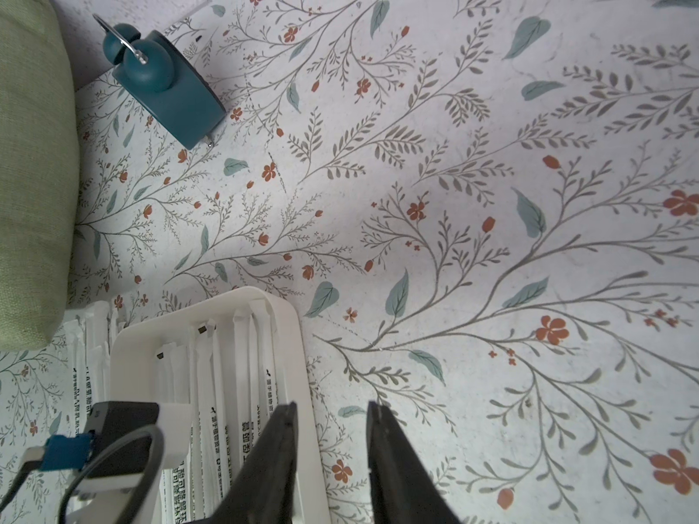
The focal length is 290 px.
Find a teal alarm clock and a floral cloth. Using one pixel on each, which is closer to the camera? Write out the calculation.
Teal alarm clock: at (169, 91), depth ≈ 25.8 cm
Floral cloth: at (504, 227), depth ≈ 19.1 cm
Compare the depths: 19.1 < 25.8
Answer: floral cloth
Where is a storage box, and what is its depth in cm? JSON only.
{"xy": [205, 314], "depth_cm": 26.2}
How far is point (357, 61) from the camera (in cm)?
25.8
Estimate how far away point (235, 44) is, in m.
0.33
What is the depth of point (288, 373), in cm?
20.7
